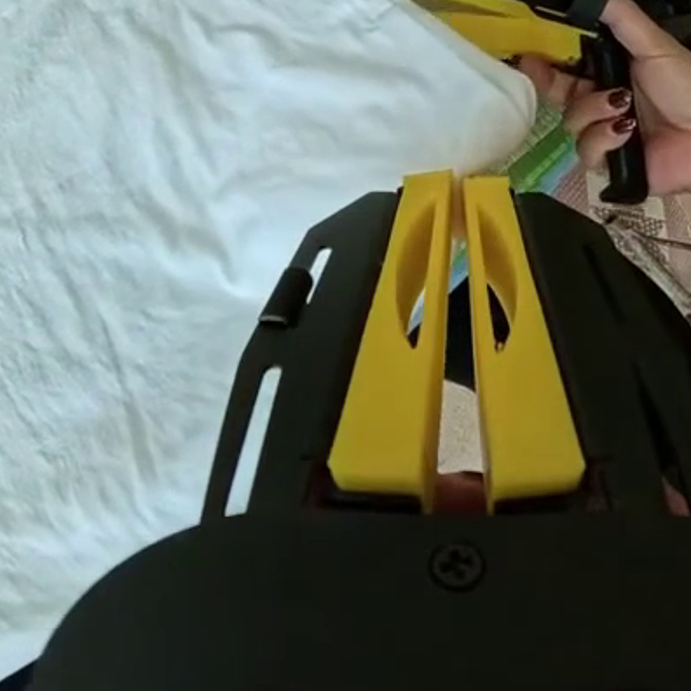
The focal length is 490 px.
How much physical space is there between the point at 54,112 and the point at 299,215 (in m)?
0.146

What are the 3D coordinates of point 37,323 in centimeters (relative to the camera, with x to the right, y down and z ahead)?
(-15.1, -0.1, 22.4)

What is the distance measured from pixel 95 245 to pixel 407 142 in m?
0.174

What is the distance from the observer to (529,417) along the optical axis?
7.1 cm

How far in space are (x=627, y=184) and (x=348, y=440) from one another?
0.241m

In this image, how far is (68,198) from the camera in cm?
22.7

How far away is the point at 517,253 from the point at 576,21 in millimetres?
200

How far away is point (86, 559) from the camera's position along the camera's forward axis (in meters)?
0.220

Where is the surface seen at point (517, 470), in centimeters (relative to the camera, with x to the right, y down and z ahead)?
(2.3, 1.8, 6.6)

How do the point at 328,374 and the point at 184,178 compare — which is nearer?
the point at 328,374

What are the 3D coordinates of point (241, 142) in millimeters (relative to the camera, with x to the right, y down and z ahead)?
(-60, -106, 252)

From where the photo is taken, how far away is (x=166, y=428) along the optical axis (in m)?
0.236

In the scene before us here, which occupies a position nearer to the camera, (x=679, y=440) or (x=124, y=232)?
(x=679, y=440)

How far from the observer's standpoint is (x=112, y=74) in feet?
0.763

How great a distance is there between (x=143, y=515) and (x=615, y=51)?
0.344 metres

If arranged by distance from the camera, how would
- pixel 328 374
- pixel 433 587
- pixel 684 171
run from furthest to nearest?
pixel 684 171, pixel 328 374, pixel 433 587

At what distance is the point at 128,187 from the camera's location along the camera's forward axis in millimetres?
236

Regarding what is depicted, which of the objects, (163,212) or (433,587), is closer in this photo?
(433,587)

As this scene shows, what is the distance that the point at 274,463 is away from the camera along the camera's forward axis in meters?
0.073

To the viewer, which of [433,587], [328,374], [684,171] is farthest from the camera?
[684,171]

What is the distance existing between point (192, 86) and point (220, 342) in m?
0.140

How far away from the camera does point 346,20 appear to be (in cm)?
26.7

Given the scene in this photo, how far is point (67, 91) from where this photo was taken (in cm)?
22.5
